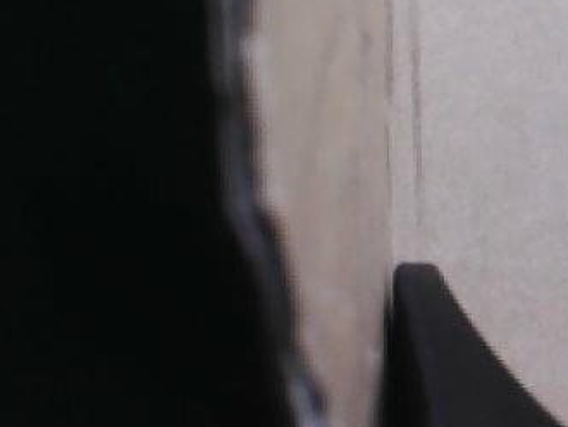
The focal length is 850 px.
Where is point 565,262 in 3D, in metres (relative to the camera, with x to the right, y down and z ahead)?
(0.058, 0.010, 0.174)

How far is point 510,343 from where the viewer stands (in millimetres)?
171

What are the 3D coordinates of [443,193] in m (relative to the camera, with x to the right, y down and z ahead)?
(0.028, -0.003, 0.151)

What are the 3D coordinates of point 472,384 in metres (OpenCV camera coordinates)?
(0.019, 0.017, 0.086)

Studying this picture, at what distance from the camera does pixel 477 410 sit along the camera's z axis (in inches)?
3.20

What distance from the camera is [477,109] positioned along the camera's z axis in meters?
0.150

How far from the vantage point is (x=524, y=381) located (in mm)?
177

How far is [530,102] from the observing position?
156mm

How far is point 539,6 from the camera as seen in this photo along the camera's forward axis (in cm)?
15.0

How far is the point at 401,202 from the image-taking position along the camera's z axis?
14.7 cm

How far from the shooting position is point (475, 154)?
0.153 meters

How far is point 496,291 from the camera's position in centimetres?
16.5
